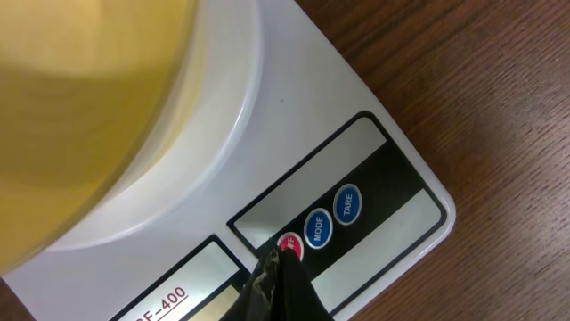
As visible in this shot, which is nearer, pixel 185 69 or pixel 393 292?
pixel 185 69

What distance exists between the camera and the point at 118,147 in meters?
0.09

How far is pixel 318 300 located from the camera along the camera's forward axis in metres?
0.06

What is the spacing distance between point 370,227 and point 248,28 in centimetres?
8.5

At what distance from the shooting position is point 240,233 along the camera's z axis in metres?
0.11

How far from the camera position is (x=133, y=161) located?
92 millimetres

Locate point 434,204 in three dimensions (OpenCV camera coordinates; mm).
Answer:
(59, 17, 113)

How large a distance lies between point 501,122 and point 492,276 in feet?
0.23

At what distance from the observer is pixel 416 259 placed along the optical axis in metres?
0.12

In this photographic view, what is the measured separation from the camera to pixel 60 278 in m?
0.11

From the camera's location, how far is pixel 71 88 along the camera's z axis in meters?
0.09

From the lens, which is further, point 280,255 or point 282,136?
point 282,136

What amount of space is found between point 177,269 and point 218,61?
0.252ft

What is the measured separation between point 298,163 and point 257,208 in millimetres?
23

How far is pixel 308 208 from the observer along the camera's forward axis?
11.0cm

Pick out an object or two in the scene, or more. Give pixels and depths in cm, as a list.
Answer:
- scale [294,116]: 10.8 cm

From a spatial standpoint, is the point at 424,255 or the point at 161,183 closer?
the point at 161,183

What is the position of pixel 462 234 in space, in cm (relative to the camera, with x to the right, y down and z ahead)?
(8.0, 3.3, 12.9)
